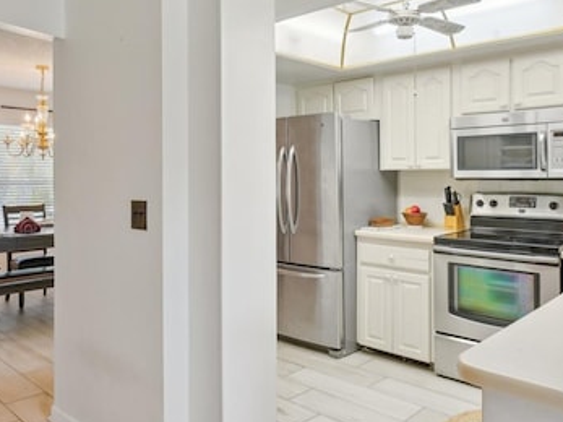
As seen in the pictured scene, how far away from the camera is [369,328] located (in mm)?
3650

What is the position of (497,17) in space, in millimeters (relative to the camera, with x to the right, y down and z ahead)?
(1378, -1238, 3033)

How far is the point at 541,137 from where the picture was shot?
120 inches

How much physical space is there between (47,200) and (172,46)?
17.3 ft

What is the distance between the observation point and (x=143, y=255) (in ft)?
6.89

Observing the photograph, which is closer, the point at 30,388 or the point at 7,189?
the point at 30,388

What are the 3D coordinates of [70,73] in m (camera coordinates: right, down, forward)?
(-1.04, -0.68, 2.47)

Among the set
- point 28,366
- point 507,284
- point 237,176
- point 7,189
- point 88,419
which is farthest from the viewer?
point 7,189

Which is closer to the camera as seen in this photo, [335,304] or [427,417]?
[427,417]

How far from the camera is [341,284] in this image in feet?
12.0

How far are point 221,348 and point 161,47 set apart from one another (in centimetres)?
121

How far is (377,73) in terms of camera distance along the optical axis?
3.86m

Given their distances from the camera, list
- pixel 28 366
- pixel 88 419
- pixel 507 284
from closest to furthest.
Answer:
pixel 88 419
pixel 507 284
pixel 28 366

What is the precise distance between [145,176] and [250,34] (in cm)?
73

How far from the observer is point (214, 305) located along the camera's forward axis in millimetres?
2017

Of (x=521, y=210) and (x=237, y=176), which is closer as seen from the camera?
(x=237, y=176)

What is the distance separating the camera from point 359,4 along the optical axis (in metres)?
3.19

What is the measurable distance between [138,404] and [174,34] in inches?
61.0

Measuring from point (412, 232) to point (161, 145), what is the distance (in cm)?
218

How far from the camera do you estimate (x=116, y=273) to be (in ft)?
7.42

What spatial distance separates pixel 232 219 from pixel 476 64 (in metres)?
2.34

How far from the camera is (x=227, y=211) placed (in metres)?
1.98

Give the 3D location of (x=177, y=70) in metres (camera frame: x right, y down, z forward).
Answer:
(-0.42, -0.58, 2.01)
